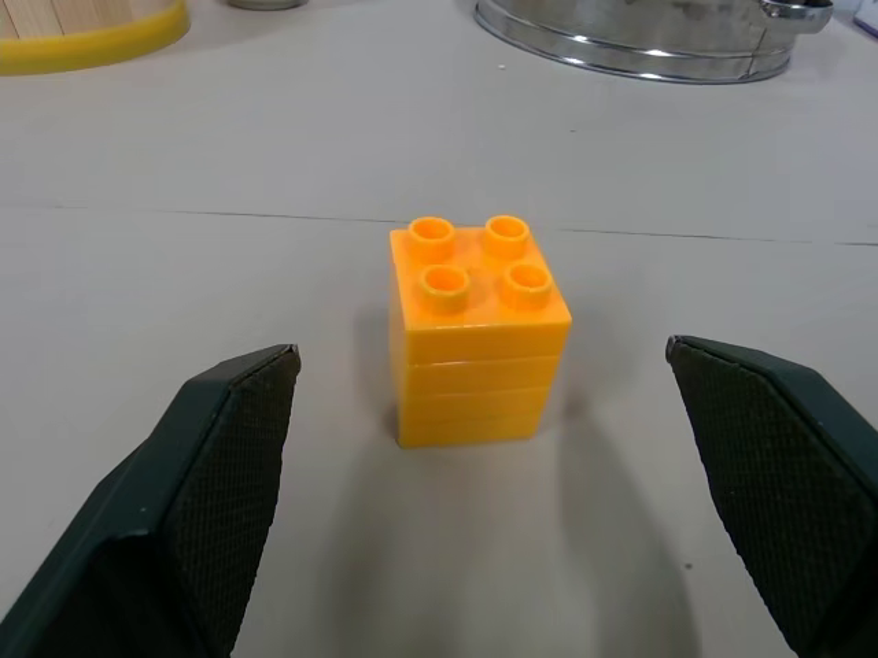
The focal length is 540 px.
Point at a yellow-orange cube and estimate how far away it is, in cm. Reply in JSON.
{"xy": [479, 331], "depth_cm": 10.1}
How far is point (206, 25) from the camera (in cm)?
32.0
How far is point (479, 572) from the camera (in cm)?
10.3
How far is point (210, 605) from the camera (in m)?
0.063
